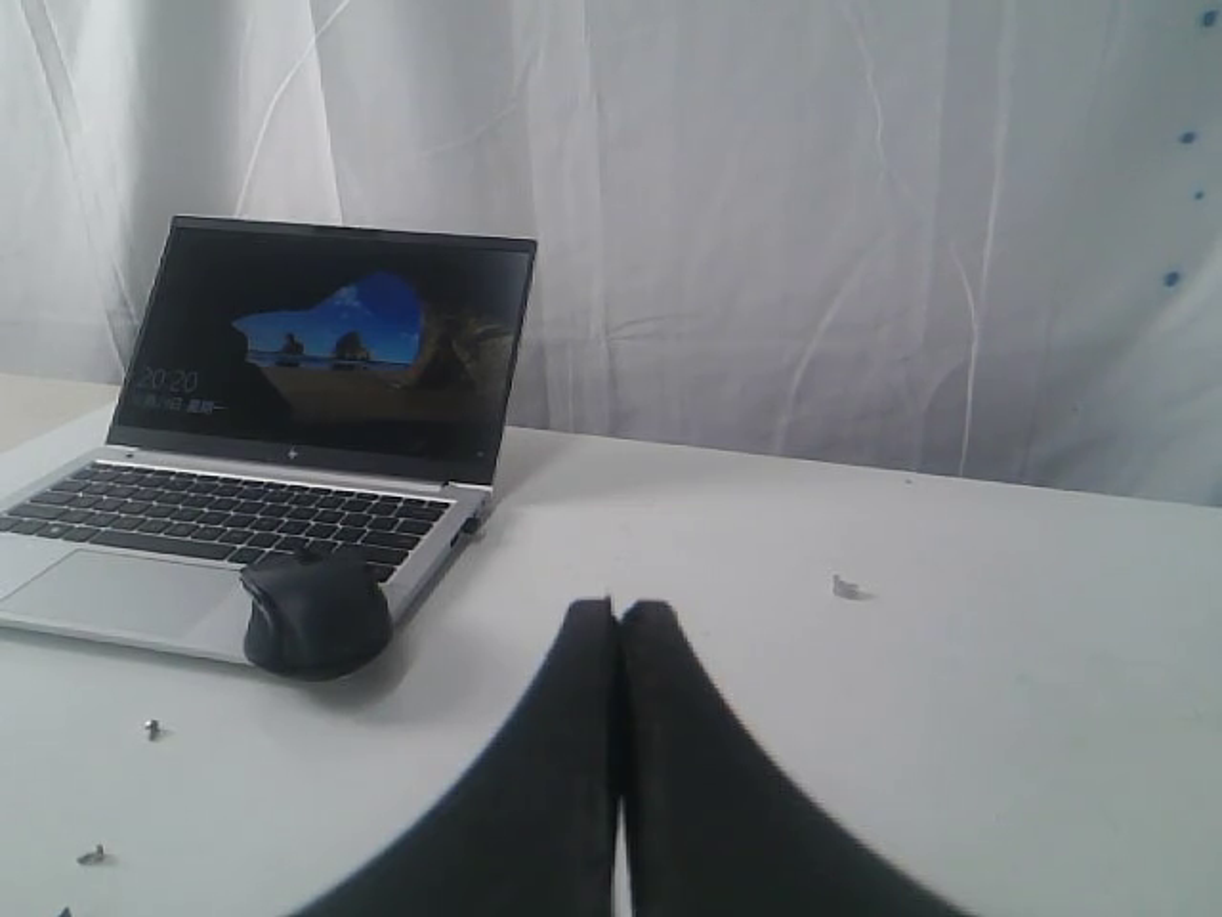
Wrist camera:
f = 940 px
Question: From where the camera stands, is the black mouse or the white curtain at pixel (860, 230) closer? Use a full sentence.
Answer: Checking the black mouse against the white curtain, the one with less depth is the black mouse.

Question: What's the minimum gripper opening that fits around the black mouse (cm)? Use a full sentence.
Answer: Width-wise, the black mouse comes in at 6.8 cm.

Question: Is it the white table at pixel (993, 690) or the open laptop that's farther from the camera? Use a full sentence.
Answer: In terms of distance to the camera, between the white table and the open laptop the larger belongs to the open laptop.

